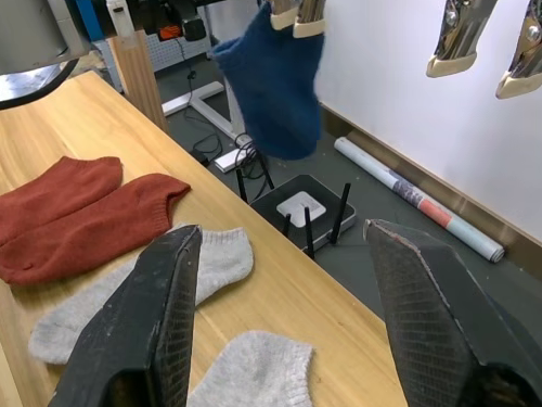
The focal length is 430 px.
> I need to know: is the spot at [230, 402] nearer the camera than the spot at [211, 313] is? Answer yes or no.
yes
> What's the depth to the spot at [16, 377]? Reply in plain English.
I'd estimate 30.2 centimeters.
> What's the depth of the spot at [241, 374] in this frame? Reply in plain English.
Depth: 29.1 centimeters.
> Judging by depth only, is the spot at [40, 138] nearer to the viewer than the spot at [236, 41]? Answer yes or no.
no
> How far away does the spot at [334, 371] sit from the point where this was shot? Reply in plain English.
I'd estimate 29.2 centimeters.
